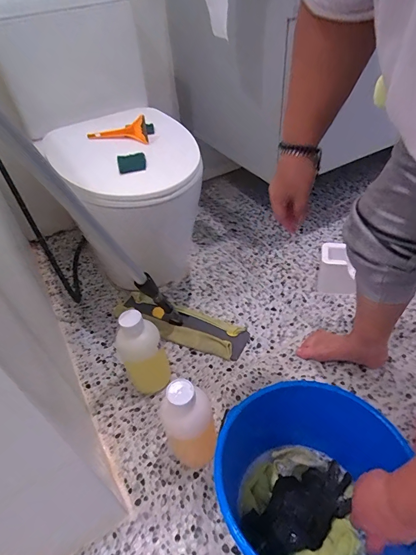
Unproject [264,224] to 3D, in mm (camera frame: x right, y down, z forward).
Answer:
(204, -190, 1256)

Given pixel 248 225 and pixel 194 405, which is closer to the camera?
pixel 194 405

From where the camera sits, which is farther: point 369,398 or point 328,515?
point 369,398

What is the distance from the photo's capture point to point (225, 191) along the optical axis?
4.869ft

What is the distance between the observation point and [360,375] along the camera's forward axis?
0.813 m

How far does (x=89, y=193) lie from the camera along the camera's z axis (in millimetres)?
612

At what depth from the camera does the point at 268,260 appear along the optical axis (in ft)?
3.717

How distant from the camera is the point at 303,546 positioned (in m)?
0.534

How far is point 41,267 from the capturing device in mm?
1181

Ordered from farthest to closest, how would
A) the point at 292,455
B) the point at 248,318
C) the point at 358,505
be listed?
the point at 248,318, the point at 292,455, the point at 358,505

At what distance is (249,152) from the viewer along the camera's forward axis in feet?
4.356

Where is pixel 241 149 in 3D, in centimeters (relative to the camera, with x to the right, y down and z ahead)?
(12.8, -48.5, 132.0)

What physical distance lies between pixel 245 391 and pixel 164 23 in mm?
1089

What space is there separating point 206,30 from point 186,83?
0.542 ft

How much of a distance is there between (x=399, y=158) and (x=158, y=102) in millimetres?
817

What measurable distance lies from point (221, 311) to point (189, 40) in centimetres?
87.1

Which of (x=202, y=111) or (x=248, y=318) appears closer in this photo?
(x=248, y=318)

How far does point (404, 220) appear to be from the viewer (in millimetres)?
548

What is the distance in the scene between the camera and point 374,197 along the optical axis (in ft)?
1.890

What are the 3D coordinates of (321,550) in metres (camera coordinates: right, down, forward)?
(0.173, 0.413, 0.528)

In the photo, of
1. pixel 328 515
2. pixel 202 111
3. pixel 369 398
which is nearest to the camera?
pixel 328 515

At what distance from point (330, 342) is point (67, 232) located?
1057 mm

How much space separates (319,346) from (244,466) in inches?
13.59
